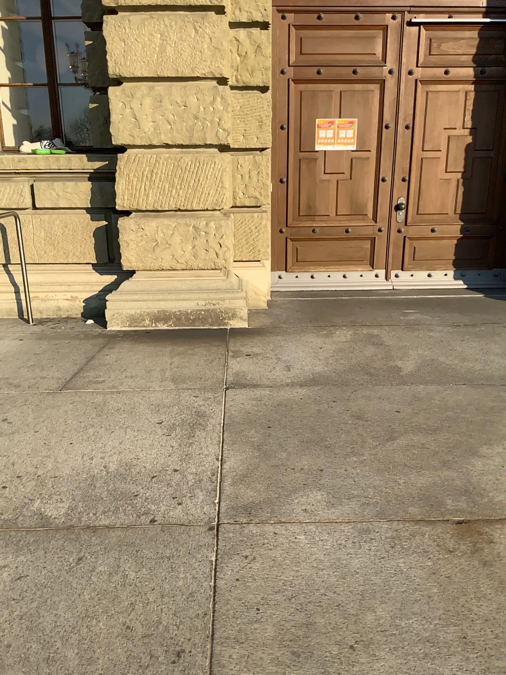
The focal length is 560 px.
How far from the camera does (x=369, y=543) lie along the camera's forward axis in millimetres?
2049

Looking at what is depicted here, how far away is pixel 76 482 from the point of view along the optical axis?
8.09ft

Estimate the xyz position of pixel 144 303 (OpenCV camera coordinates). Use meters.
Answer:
(-0.91, -0.23, 4.73)

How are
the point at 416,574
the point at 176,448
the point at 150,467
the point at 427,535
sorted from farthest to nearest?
1. the point at 176,448
2. the point at 150,467
3. the point at 427,535
4. the point at 416,574

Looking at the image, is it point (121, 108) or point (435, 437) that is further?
point (121, 108)

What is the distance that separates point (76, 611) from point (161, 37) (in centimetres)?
408

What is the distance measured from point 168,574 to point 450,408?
1920 millimetres

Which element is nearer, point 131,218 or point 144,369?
point 144,369

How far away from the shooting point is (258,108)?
15.8 feet

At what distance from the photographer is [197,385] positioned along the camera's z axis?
3.54m

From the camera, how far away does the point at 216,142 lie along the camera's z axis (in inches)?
179

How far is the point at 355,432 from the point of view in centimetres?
291

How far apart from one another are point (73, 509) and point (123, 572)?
47cm

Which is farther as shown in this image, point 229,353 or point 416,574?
point 229,353

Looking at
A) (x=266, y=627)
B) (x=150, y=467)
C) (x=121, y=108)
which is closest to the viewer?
(x=266, y=627)

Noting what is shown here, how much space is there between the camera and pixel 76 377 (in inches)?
145

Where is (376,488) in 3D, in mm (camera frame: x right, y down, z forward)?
(539, 680, 2410)

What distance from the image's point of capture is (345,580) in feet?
6.13

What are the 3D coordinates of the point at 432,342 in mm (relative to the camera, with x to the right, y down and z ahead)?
(1369, 96, 4242)

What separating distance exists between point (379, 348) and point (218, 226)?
1.70m

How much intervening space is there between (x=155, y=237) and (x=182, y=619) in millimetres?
3549

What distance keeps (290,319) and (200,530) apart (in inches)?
115

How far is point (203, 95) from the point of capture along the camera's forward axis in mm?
4445
